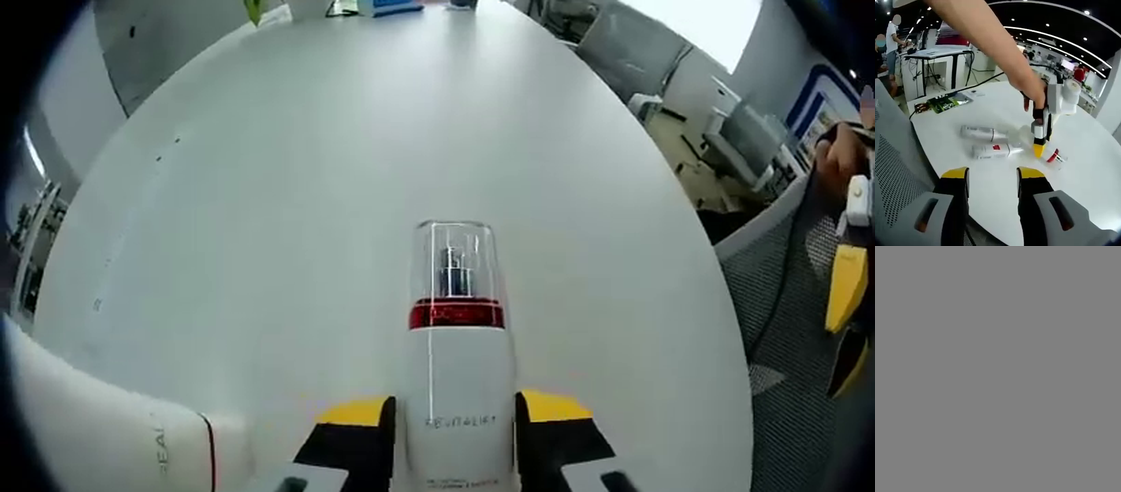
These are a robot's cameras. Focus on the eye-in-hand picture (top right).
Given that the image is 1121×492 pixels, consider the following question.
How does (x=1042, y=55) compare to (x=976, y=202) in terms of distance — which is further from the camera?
(x=1042, y=55)

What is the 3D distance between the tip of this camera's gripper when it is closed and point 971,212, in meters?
0.121

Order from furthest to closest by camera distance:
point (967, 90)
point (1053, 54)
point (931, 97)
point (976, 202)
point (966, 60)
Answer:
point (1053, 54) → point (966, 60) → point (967, 90) → point (931, 97) → point (976, 202)

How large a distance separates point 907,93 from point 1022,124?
70.84 inches

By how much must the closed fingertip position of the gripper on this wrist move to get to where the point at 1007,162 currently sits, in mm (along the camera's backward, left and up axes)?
(-121, -18, -43)

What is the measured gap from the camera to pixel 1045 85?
210mm

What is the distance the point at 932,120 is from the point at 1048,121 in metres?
0.326

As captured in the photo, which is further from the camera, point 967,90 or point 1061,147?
point 967,90

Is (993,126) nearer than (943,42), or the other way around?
(993,126)

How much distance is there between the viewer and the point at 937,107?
0.333 m

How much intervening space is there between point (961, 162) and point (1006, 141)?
13.0 cm

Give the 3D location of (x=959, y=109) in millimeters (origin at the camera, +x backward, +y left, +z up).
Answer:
(-356, 131, 45)

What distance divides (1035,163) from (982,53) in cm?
374.8

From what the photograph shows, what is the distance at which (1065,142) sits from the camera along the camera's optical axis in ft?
1.198

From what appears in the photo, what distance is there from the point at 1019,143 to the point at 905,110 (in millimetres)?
1726

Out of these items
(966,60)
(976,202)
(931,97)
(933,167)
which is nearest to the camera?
(976,202)

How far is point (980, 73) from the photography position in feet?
11.064

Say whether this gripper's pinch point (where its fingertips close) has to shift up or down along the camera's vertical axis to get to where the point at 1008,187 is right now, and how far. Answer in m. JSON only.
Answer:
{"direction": "down", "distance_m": 0.083}

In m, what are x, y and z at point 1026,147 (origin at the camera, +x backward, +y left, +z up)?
(-0.302, -0.083, -0.072)

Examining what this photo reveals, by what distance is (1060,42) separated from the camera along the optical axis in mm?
3754

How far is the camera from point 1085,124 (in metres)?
0.583

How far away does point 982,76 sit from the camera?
10.339 feet

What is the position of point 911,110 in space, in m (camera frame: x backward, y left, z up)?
(-0.285, 0.299, 0.041)

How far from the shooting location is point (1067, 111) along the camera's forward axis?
0.182 meters

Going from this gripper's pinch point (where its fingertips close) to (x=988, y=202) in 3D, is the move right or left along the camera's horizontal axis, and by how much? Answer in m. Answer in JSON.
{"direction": "left", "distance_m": 0.020}

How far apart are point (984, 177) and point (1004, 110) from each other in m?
0.273

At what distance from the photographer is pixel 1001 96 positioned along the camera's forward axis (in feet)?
1.693
